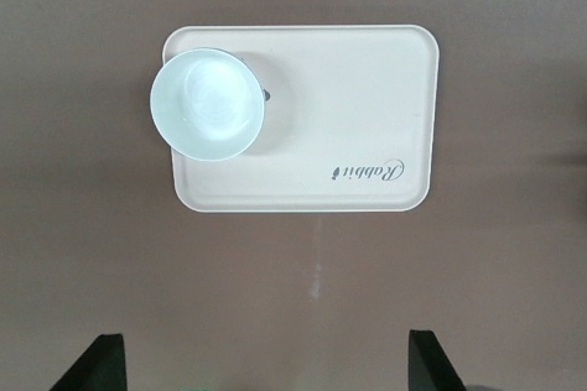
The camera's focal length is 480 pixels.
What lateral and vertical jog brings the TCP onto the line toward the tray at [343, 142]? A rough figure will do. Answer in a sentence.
Lining the jaws up with the tray at [343, 142] requires a translation of 6cm to the right and 5cm up.

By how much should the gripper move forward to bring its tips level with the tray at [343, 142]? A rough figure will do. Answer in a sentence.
The tray at [343, 142] lies ahead of the gripper tips, along the gripper axis, by 41cm.

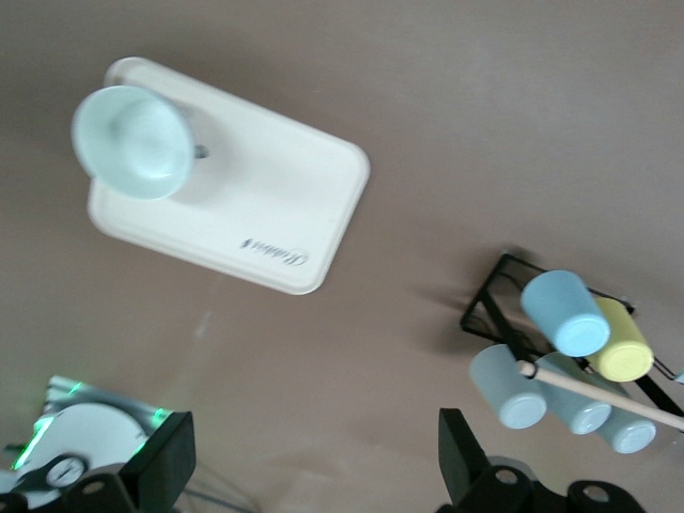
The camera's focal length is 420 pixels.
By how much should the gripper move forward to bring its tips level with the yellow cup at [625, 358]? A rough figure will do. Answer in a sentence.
The yellow cup at [625, 358] lies ahead of the gripper tips, along the gripper axis, by 28cm.

